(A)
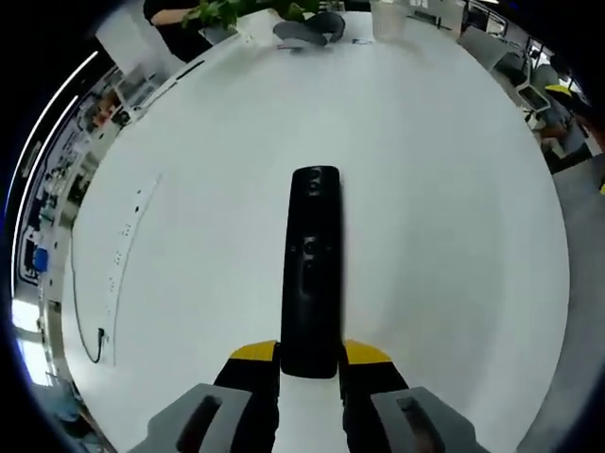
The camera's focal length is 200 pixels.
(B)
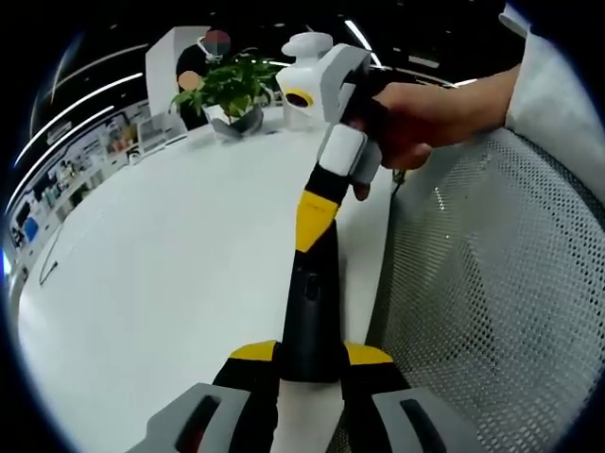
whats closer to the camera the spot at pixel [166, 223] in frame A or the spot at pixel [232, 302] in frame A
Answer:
the spot at pixel [232, 302] in frame A
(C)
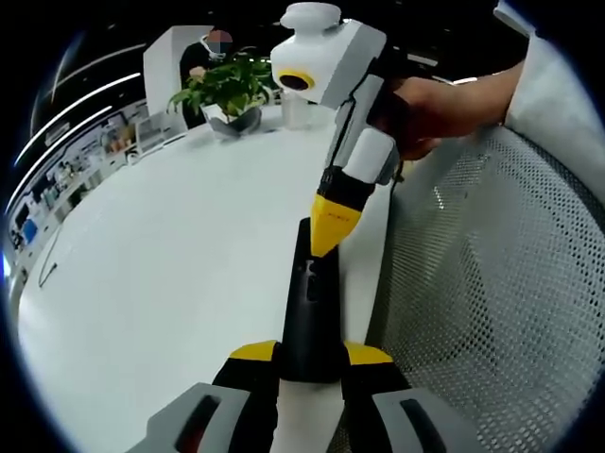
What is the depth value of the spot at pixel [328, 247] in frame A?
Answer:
12.3 centimetres
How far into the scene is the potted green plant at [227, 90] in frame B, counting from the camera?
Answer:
44.7 centimetres
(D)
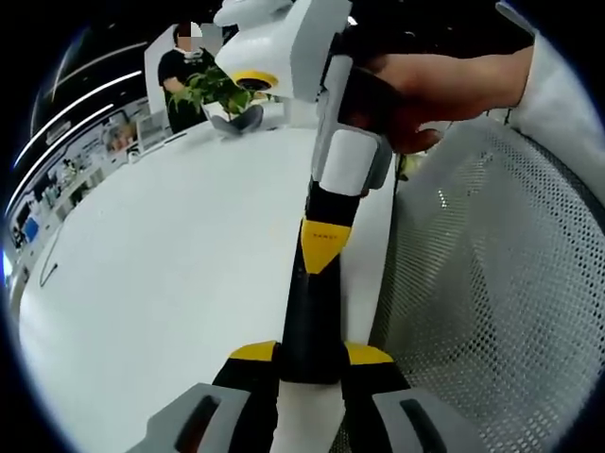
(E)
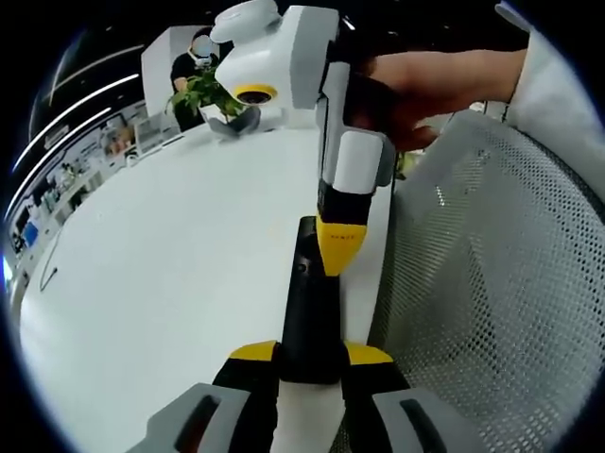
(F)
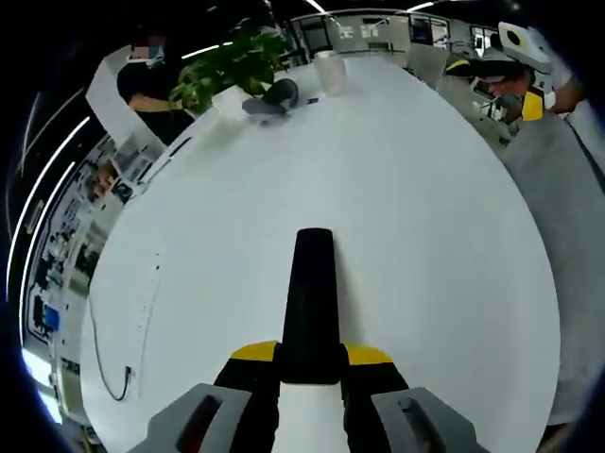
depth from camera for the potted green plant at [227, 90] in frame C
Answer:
44.5 centimetres
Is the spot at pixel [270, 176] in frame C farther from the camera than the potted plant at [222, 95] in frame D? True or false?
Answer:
false
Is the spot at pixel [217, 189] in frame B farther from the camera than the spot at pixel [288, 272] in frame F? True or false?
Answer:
true
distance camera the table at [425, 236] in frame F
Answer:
18.6 centimetres
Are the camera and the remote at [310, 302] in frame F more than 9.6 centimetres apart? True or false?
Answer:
true
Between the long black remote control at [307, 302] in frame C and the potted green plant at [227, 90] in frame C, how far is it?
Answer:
65.8 centimetres
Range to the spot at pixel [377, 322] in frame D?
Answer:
14.8 centimetres
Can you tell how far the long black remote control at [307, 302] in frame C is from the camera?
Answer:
13.0 centimetres
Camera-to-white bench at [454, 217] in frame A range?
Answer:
13.5 centimetres
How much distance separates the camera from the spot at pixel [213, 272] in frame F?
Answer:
23.3 centimetres
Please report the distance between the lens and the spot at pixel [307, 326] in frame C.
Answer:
11.8 centimetres
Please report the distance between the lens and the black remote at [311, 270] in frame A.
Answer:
11.9 centimetres
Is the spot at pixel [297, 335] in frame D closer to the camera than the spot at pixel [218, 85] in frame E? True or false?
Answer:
true
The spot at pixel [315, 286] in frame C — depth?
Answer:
13.8 centimetres
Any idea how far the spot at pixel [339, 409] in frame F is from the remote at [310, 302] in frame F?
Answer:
10.8 centimetres
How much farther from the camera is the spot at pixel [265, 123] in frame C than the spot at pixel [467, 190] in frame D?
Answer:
52.0 centimetres
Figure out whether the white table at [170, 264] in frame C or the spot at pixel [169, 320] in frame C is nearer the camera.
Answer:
the spot at pixel [169, 320] in frame C
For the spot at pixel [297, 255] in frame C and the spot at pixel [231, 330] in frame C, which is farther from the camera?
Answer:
the spot at pixel [297, 255] in frame C
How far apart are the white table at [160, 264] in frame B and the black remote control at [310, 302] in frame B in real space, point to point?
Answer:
17.4 centimetres
